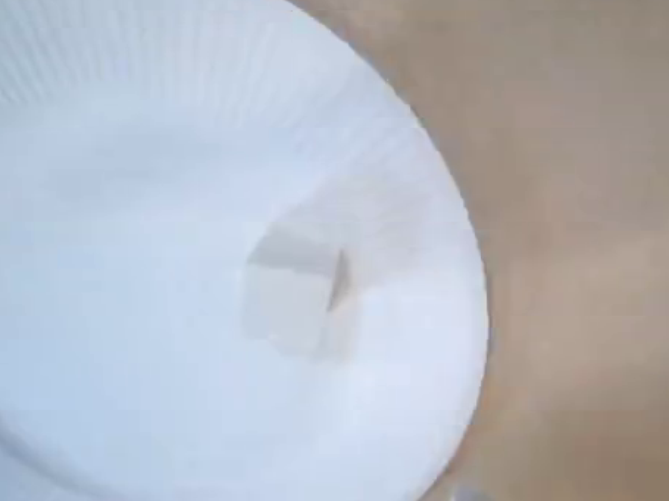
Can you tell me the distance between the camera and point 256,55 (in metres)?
0.165

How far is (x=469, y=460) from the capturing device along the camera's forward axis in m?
0.209

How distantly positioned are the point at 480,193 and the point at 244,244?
0.181 feet

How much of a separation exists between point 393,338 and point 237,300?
3.9cm

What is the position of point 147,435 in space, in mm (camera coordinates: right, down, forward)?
(-53, 51, 215)

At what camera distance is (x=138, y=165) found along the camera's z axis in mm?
181

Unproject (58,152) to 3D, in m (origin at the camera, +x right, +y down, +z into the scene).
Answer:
(-0.068, -0.024, 0.182)

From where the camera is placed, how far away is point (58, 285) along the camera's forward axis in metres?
0.197

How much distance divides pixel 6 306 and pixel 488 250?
0.128 meters

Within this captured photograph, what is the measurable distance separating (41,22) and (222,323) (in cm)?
8.7

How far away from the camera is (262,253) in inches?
7.31

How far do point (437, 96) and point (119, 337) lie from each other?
101mm

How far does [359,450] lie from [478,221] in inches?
2.78

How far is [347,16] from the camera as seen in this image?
0.163 m

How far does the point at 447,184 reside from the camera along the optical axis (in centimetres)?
17.3

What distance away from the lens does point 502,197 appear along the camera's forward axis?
0.574 ft

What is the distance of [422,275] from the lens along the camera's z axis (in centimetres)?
18.5

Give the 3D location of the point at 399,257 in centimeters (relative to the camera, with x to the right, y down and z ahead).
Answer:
(1.5, 0.2, 18.5)
